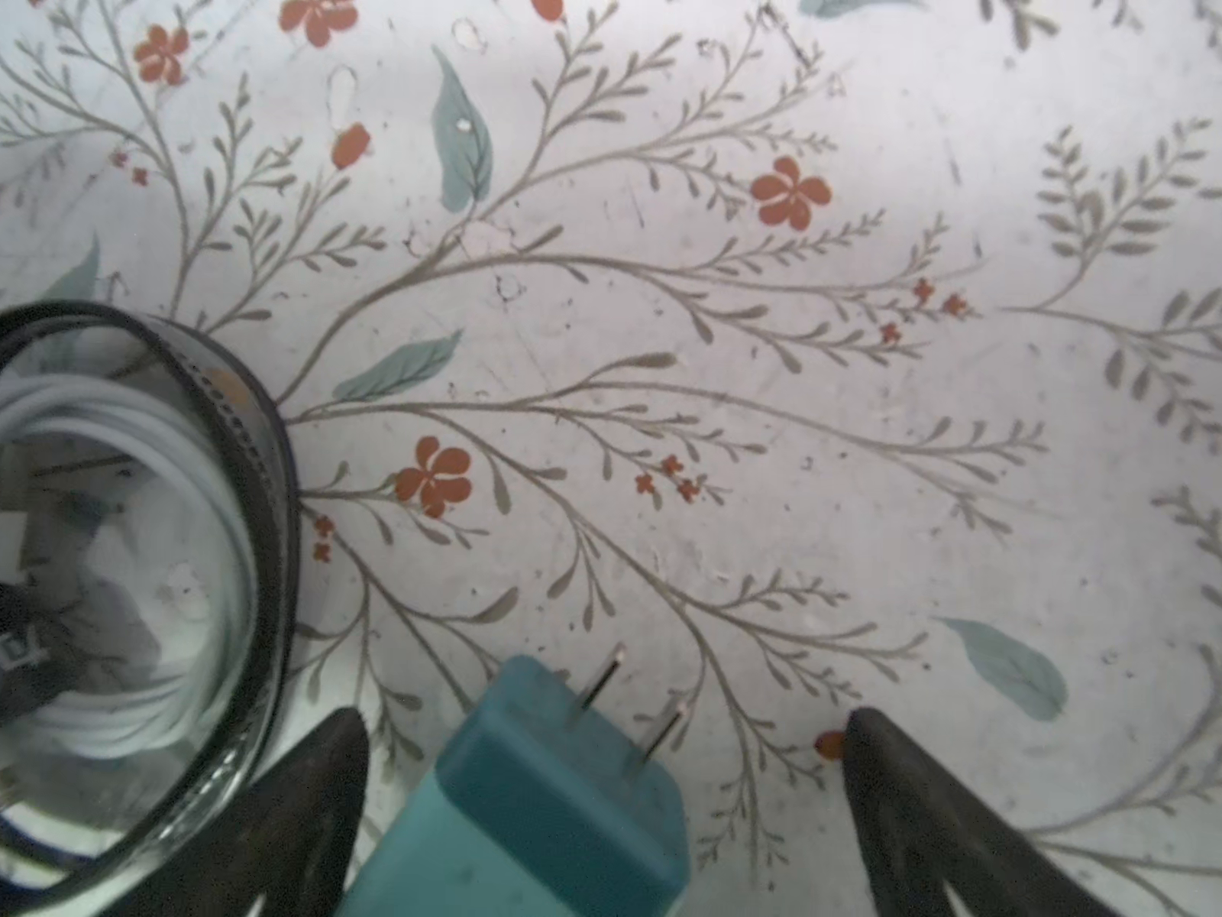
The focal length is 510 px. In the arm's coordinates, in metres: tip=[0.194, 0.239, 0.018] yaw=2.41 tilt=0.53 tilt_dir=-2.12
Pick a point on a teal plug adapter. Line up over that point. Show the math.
Teal plug adapter: pixel (539, 792)
Going straight down, the gripper lands at: (610, 742)
Gap right in the picture ≈ -0.008 m
Gap up in the picture ≈ 0.003 m
Picture right, in the arm's axes = (cos(yaw), sin(yaw)) = (cos(2.41), sin(2.41)) = (-0.744, 0.668)
Picture up, in the arm's axes = (-sin(yaw), cos(yaw)) = (-0.668, -0.744)
Move = gap right * picture right + gap up * picture up = -0.008 * (-0.744, 0.668) + 0.003 * (-0.668, -0.744) = (0.004, -0.008) m
New position = tip + move = (0.194, 0.239) + (0.004, -0.008) = (0.198, 0.231) m
Length of the move = sqrt(0.004^2 + (-0.008)^2) = 0.009 m
Lined up already (within 0.02 m)? 0.009 < 0.02, so yes
